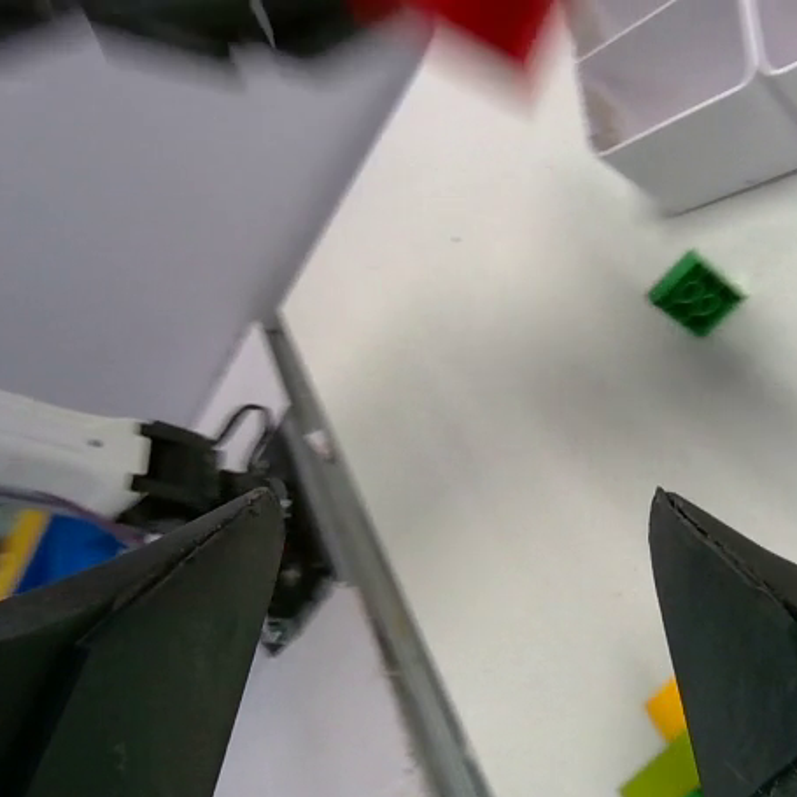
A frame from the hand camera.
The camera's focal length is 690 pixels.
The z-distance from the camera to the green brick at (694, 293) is 0.343 m.
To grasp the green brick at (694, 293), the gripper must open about 0.030 m.
